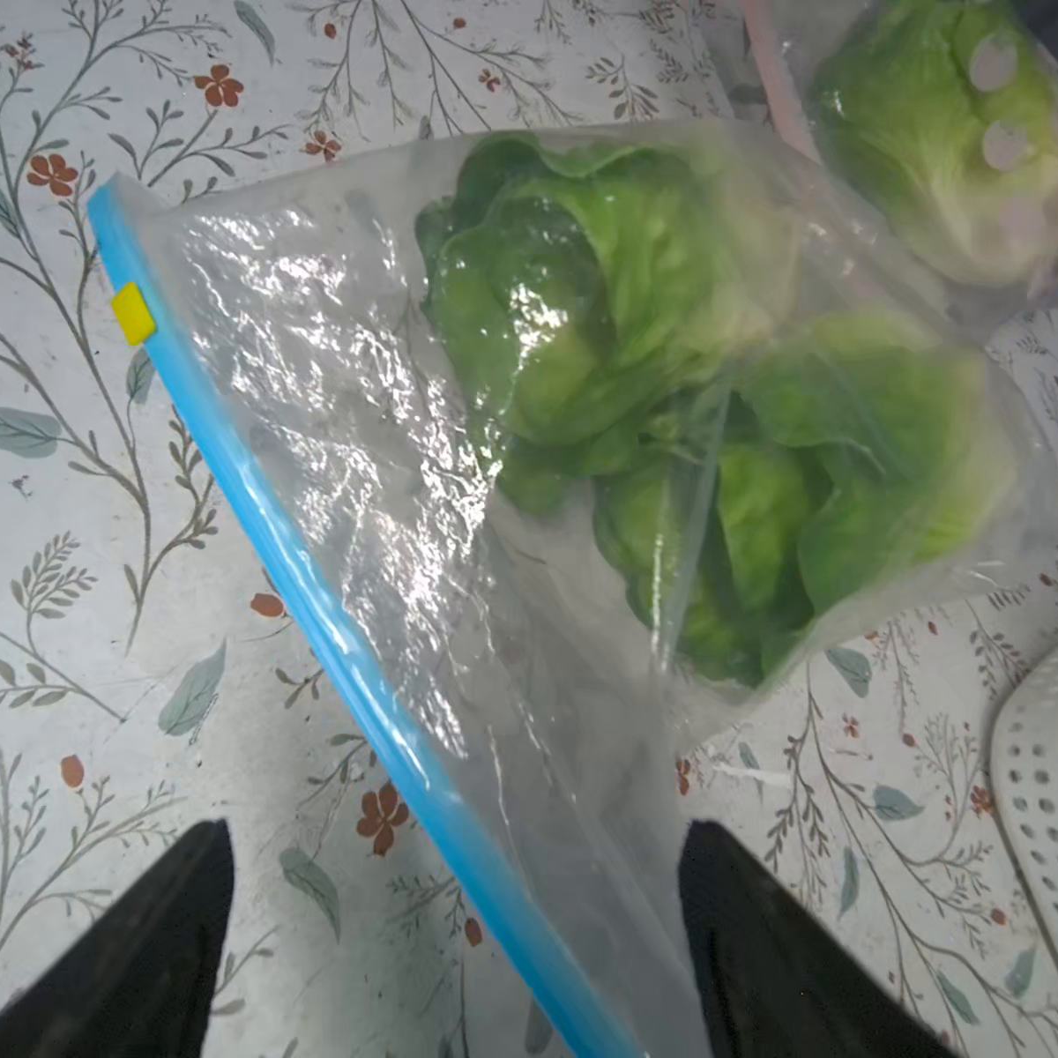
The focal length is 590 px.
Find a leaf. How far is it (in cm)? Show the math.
Position in the image: (306, 875)
Endpoints: (285, 851), (339, 917)
Span in pixels = √((339 − 285)² + (917 − 851)²) = 85 px
Actual span ≈ 2.7 cm
Depth = focal length × actual span ÷ span in pixels = 590 × 2.7 ÷ 85 = 18.7 cm
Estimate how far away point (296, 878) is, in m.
0.188
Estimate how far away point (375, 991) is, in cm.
18.7
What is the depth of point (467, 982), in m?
0.197
